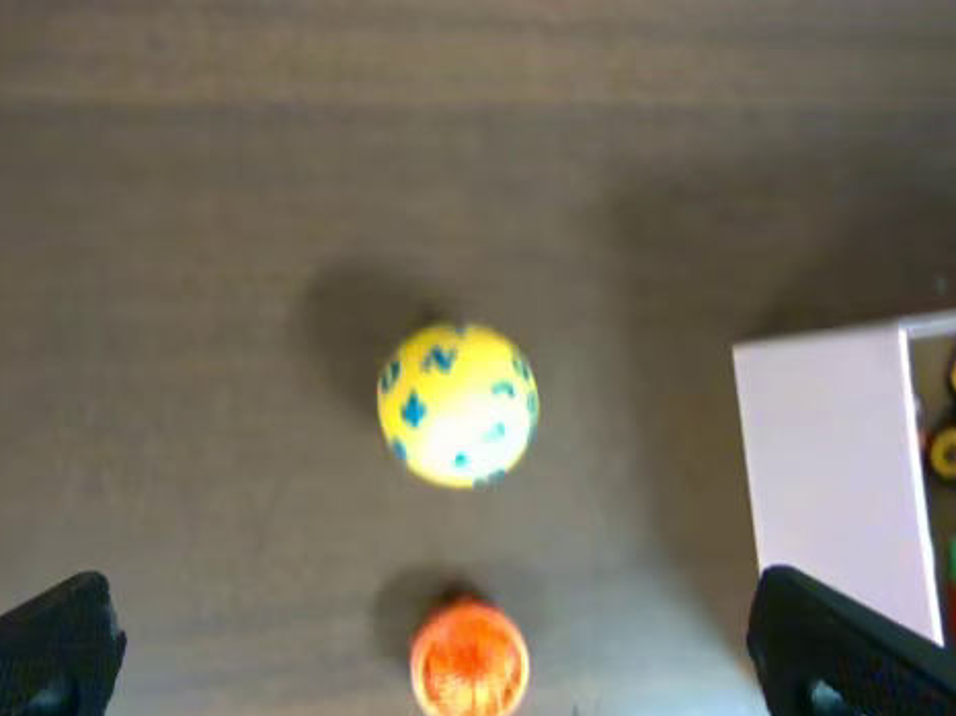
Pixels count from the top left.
With pixel rows counted downward from the top edge, which has the larger row number, the yellow ball at pixel x=454, y=392 or the orange disc at pixel x=468, y=647?
=> The orange disc.
Scanning this photo from top to bottom, which do you reach first, the yellow ball at pixel x=454, y=392 or the orange disc at pixel x=468, y=647?
=> The yellow ball.
